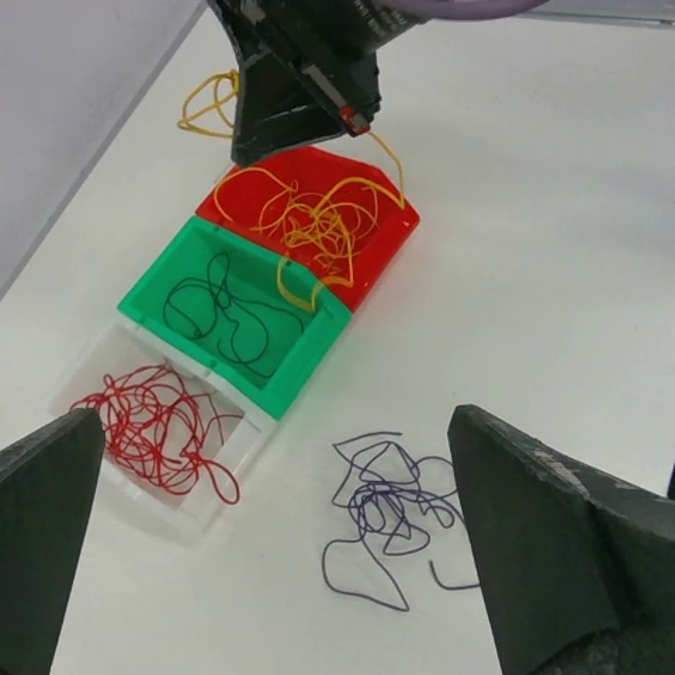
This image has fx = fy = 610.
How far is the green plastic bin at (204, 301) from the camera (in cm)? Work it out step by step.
Physical span ≈ 18.4 cm
Edges: (159, 256), (316, 365)
Span in pixels = √((316 − 159)² + (365 − 256)²) = 191 px
Depth = focal length × physical span / span in pixels = 610 × 18.4 / 191 = 58.8 cm
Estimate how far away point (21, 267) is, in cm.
75.4
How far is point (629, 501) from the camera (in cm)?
8.6
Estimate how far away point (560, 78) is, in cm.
65.4
